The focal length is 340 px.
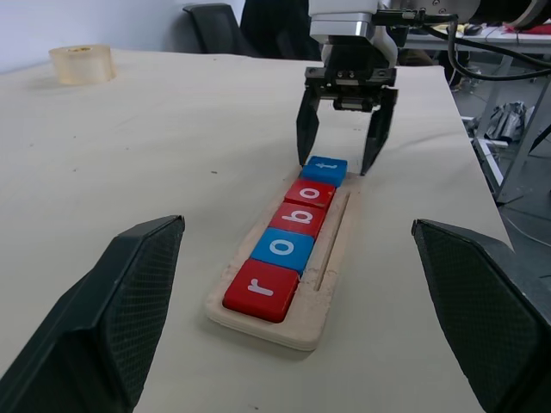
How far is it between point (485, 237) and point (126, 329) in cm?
8.0

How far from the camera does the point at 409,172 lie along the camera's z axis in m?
0.303

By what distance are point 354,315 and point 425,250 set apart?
9.1cm

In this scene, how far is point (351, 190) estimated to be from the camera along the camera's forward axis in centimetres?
27.7

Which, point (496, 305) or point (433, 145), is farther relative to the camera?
point (433, 145)

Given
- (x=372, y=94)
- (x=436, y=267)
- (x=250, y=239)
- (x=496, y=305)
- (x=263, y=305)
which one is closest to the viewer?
(x=496, y=305)

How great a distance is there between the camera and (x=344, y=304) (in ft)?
0.600

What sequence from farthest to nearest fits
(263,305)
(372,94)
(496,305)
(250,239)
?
(372,94) → (250,239) → (263,305) → (496,305)

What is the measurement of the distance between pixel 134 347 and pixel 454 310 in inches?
2.87

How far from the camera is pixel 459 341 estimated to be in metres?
0.078

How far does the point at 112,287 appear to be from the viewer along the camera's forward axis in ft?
0.203

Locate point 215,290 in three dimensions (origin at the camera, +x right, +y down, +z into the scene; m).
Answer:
(-0.032, 0.044, 0.183)

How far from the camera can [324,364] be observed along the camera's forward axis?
15.4 cm

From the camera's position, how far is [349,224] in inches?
9.40

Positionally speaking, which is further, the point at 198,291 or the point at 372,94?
the point at 372,94

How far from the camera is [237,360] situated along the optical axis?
156 mm

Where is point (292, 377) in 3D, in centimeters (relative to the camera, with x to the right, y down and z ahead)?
(0.7, 7.5, 14.9)

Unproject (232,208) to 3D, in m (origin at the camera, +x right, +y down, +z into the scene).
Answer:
(-0.033, 0.000, 0.258)

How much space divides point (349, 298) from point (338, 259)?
2.8 cm

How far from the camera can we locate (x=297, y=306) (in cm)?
17.5

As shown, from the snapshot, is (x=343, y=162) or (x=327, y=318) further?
(x=343, y=162)

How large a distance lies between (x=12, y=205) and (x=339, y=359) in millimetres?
266

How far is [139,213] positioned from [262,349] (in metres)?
0.144
